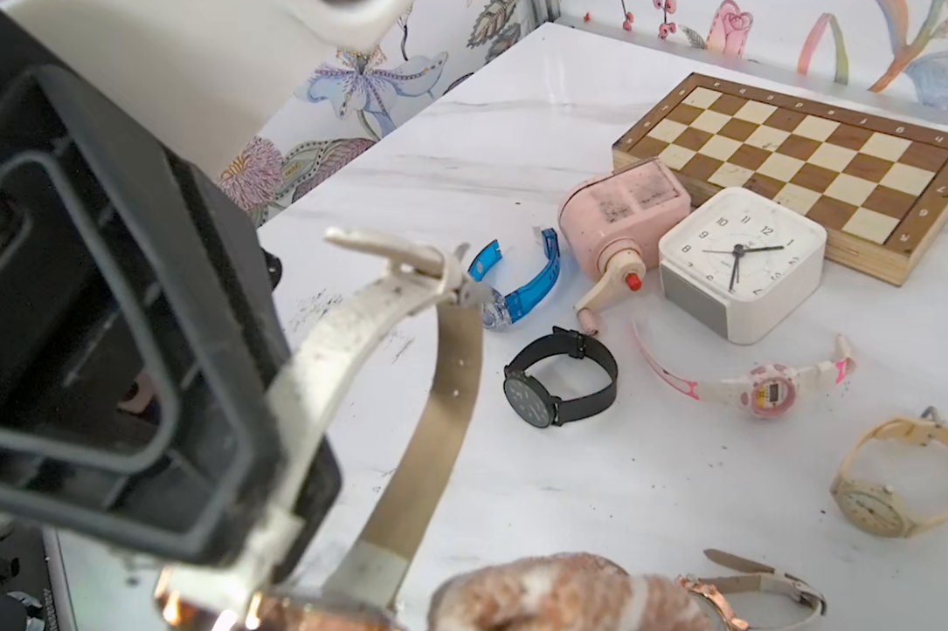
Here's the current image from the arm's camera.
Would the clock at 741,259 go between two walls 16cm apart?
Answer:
yes
